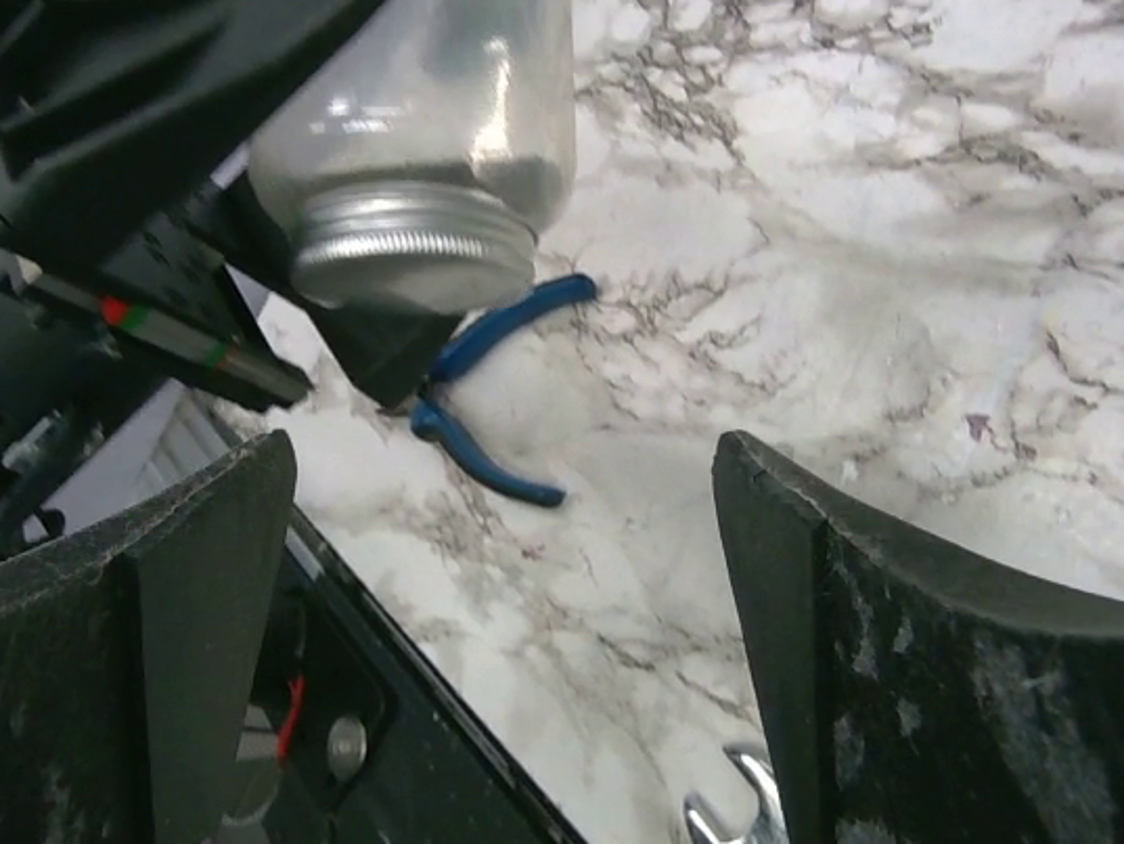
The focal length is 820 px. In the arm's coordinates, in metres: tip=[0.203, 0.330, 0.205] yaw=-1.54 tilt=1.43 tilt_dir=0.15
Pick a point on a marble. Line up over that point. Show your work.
Marble: pixel (882, 216)
Where the gripper would land: (887, 615)
Offset right in the image ≈ 0.034 m
Offset up in the image ≈ 0.148 m
Image right, in the arm's axes = (cos(yaw), sin(yaw)) = (cos(-1.54), sin(-1.54)) = (0.031, -1.000)
Image up, in the arm's axes = (-sin(yaw), cos(yaw)) = (1.000, 0.031)
Move = offset right × image right + offset up × image up = 0.034 × (0.031, -1.000) + 0.148 × (1.000, 0.031) = (0.149, -0.029) m
Goal = tip + move = (0.203, 0.330) + (0.149, -0.029) = (0.352, 0.301) m
Length of the move = √(0.149² + (-0.029)²) = 0.152 m
Lined up before the move (within 0.02 m)? 0.152 ≥ 0.02, so no
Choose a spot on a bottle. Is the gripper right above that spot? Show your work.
Bottle: pixel (415, 168)
Where the gripper would land: (887, 615)
Offset right in the image ≈ 0.000 m
Offset up in the image ≈ 0.052 m
Image right, in the arm's axes = (cos(yaw), sin(yaw)) = (cos(-1.54), sin(-1.54)) = (0.031, -1.000)
Image up, in the arm's axes = (-sin(yaw), cos(yaw)) = (1.000, 0.031)
Move = offset right × image right + offset up × image up = 0.000 × (0.031, -1.000) + 0.052 × (1.000, 0.031) = (0.052, 0.002) m
Goal = tip + move = (0.203, 0.330) + (0.052, 0.002) = (0.255, 0.332) m
Length of the move = √(0.052² + 0.002²) = 0.052 m
Lined up (within 0.02 m)? 0.052 ≥ 0.02, so no
